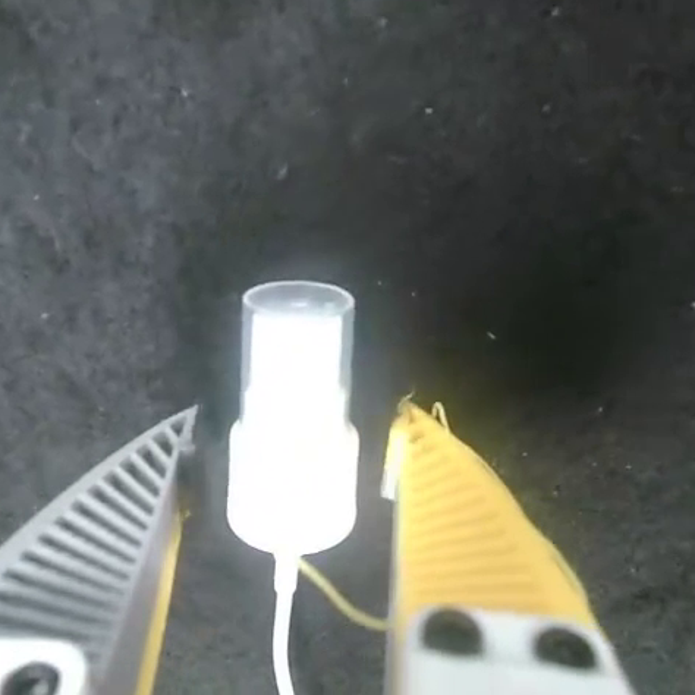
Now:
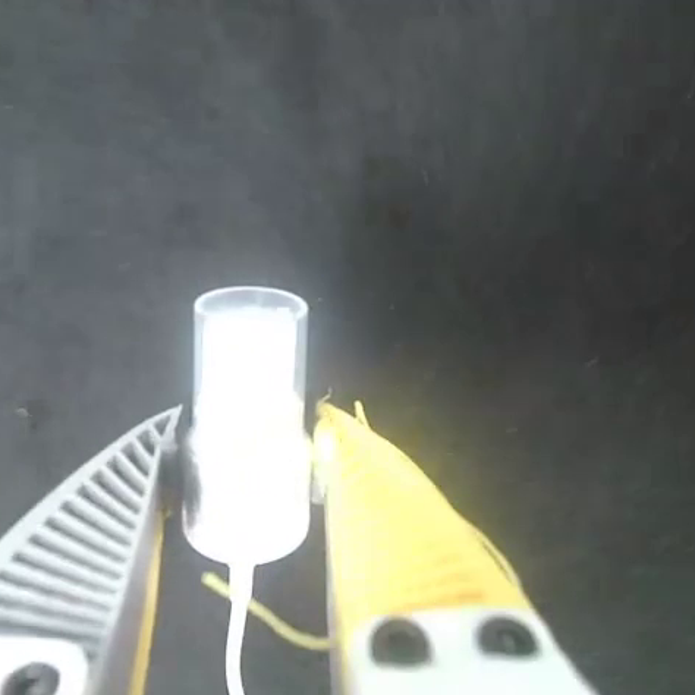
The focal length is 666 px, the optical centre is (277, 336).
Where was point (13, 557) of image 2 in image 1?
on the gripper
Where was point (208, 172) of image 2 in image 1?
[104, 159]
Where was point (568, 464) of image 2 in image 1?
[671, 413]
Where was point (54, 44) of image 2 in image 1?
out of view
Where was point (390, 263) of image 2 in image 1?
[390, 221]
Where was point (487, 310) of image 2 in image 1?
[536, 250]
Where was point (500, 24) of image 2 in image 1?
out of view
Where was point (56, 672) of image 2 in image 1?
on the gripper
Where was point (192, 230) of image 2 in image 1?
[107, 245]
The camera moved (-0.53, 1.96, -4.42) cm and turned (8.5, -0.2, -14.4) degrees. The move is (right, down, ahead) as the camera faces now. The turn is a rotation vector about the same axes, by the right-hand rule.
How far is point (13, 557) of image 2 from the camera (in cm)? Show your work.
Match in image 1: it moves with the camera, so can't triangulate
Depth by eye: about 8.8 cm
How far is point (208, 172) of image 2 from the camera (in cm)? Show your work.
Match in image 1: (104, 159)
Lens distortion: small
Corrected for the turn = (104, 159) rotated by (-8.5, 0.2, 14.4) degrees = (148, 225)
Shift in x = 148 - 208 = -60 px
Pixels from centre = 148 - 277 = -129 px
Depth = (focal length * move right - pixels from centre * move ahead) / shift = (666 * (-0.53) - (-129) * (-4.42)) / (-60) = (-352.98 - 570.18) / (-60) = -923.16 / (-60) = 15.4 cm
